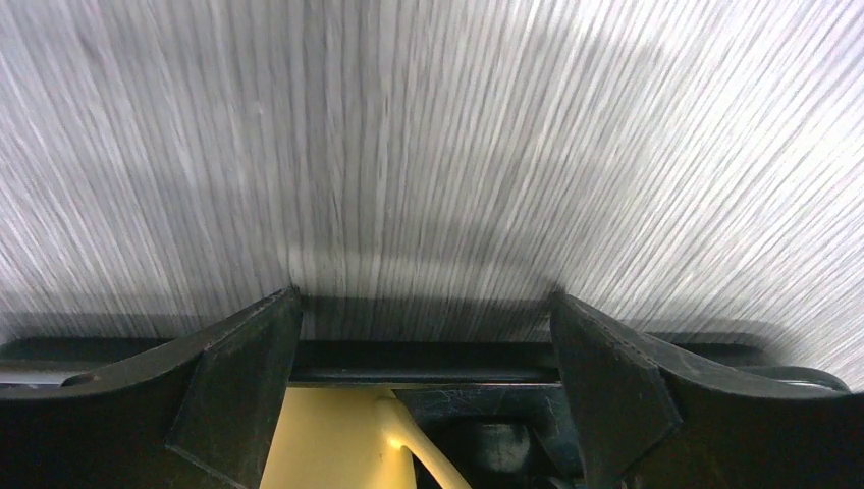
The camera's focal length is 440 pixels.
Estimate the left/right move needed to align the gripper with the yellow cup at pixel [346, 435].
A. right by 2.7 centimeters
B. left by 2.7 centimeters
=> B
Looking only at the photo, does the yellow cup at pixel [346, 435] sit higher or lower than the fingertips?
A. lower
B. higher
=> A
